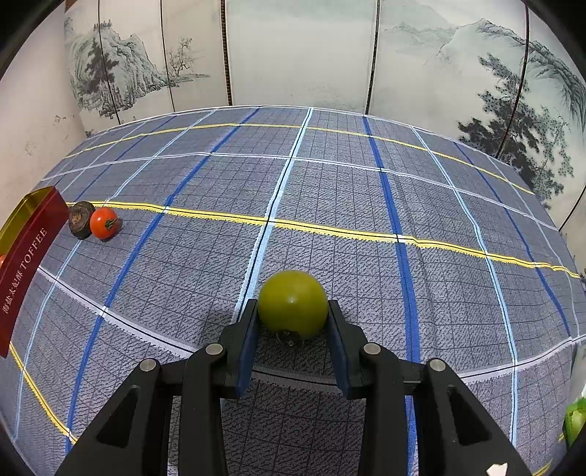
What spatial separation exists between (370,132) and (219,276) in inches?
12.51

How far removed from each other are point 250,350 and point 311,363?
0.04m

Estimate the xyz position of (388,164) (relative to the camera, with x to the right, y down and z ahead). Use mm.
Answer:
(118, -101, 241)

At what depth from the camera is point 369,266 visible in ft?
0.48

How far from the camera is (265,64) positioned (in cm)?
56.6

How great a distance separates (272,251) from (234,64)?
30.99 inches

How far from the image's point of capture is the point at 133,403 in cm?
4.6

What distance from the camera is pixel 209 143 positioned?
0.28 metres

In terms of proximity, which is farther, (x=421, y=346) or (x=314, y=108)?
(x=314, y=108)

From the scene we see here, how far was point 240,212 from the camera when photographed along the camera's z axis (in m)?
0.18

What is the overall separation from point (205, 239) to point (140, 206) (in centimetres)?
10.1

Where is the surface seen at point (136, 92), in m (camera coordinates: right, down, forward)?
(-0.882, -0.891, 0.816)

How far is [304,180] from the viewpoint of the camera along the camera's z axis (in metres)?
0.21

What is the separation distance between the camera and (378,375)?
2.39 inches

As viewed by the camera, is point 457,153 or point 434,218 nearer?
point 434,218

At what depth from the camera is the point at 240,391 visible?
2.51 inches

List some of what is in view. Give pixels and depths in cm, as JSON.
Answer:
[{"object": "yellow-green fruit", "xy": [293, 304], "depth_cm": 9.8}, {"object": "checked bench", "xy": [330, 200], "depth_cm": 19.3}]

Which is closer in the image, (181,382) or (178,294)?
(181,382)
